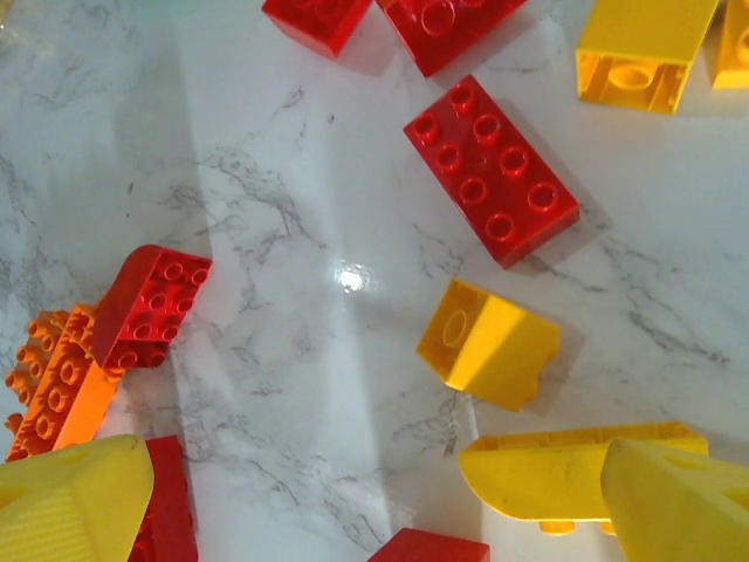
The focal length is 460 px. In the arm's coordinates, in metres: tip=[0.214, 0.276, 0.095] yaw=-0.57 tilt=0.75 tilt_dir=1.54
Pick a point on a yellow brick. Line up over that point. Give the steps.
Yellow brick: at (488, 343)
Spot straight below the gripper: (476, 424)
Offset right in the picture ~ 0.011 m
Offset up in the picture ~ 0.027 m
Picture right, in the arm's axes = (cos(yaw), sin(yaw)) = (cos(-0.57), sin(-0.57)) = (0.842, -0.540)
Picture up, in the arm's axes = (-sin(yaw), cos(yaw)) = (0.540, 0.842)
Move = offset right * picture right + offset up * picture up = 0.011 * (0.842, -0.540) + 0.027 * (0.540, 0.842) = (0.024, 0.017) m
Target = tip + move = (0.214, 0.276) + (0.024, 0.017) = (0.238, 0.293) m
Length of the move = sqrt(0.024**2 + 0.017**2) = 0.029 m
Lined up already (within 0.02 m)? 0.029 >= 0.02, so no
